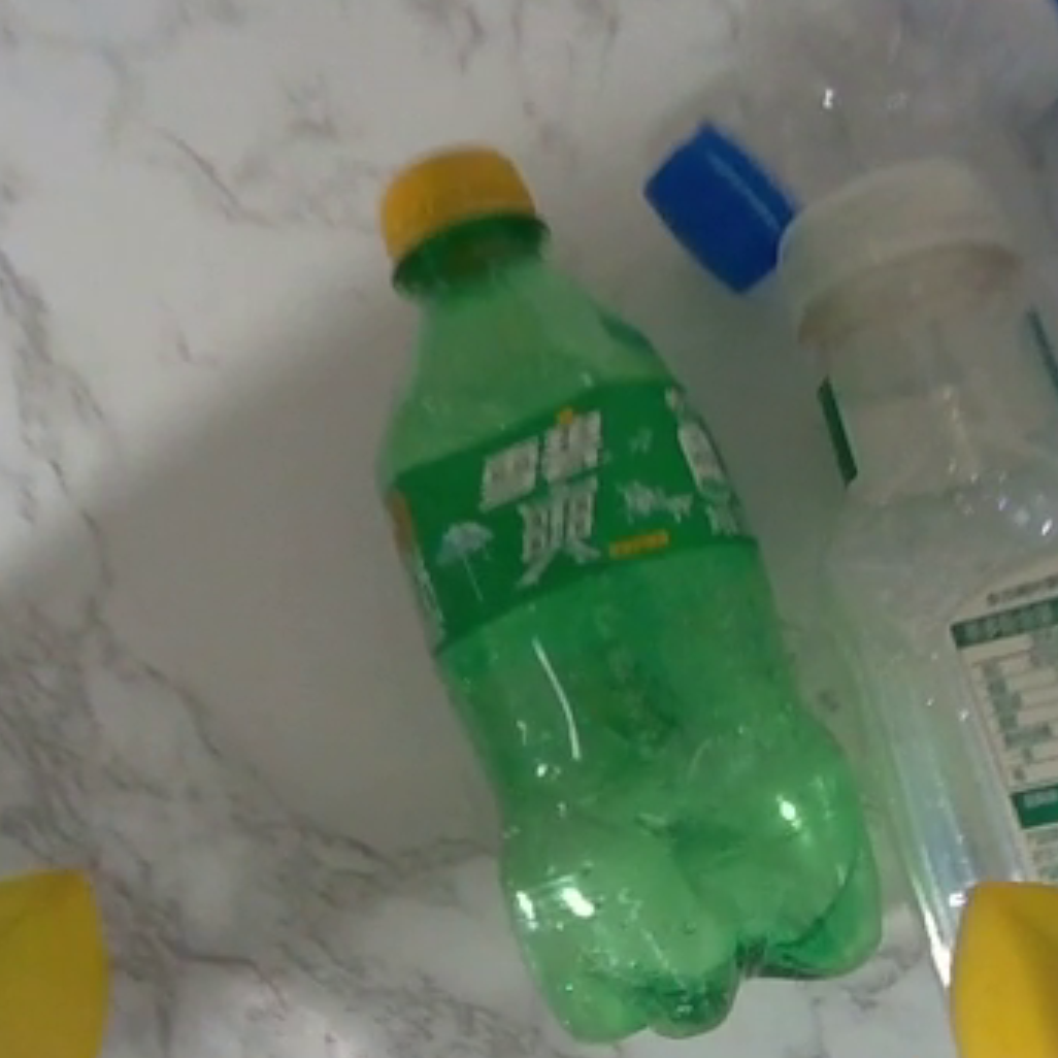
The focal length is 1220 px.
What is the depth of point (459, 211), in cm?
22.9
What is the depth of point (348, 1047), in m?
0.245
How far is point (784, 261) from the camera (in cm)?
22.3
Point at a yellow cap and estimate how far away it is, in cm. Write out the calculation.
Pixel: (465, 184)
Opposite edges: (383, 218), (517, 172)
Size in the image = sqrt((517 - 383)**2 + (218 - 172)**2) = 142 px
Actual size ~ 2.7 cm
Depth = focal length * actual size / size in the image = 1220 * 2.7 / 142 = 23.2 cm
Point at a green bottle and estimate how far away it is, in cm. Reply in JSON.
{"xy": [685, 833], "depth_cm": 18.6}
